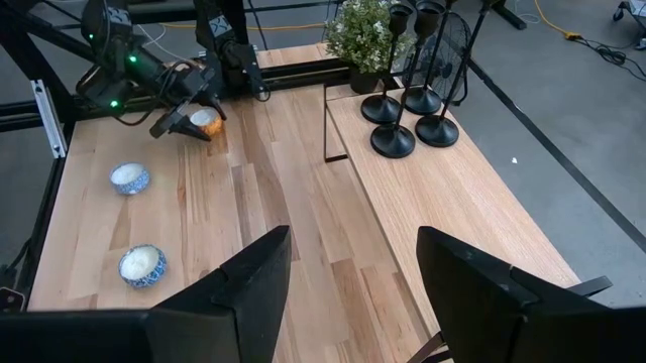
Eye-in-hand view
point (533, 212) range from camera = 1.6 m
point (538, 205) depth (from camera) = 1.7 m
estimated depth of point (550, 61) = 2.5 m
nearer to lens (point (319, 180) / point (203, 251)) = point (203, 251)
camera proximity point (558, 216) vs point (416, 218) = point (416, 218)
